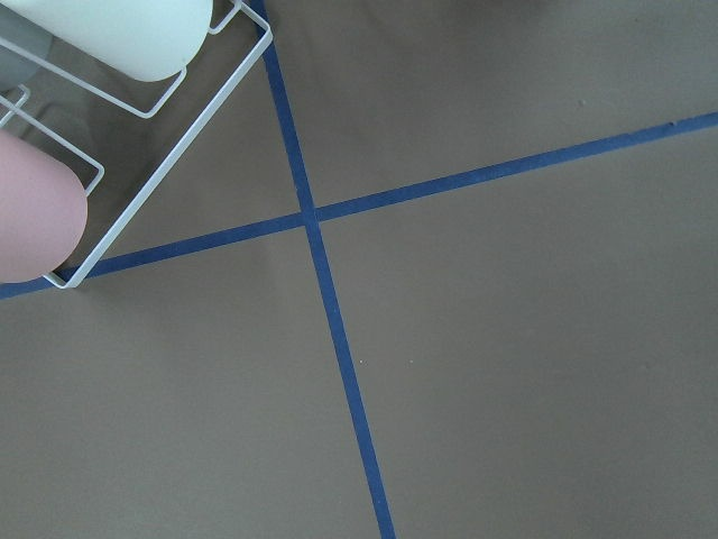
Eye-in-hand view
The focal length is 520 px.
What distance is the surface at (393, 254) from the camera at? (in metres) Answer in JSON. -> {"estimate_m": 0.371}
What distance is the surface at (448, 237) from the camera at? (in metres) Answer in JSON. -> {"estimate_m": 0.371}
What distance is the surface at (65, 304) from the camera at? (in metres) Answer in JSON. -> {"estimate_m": 0.369}
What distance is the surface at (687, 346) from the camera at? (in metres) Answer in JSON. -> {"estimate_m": 0.373}
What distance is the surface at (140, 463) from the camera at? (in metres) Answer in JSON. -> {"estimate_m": 0.369}
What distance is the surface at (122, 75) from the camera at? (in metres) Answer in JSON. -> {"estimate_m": 0.370}
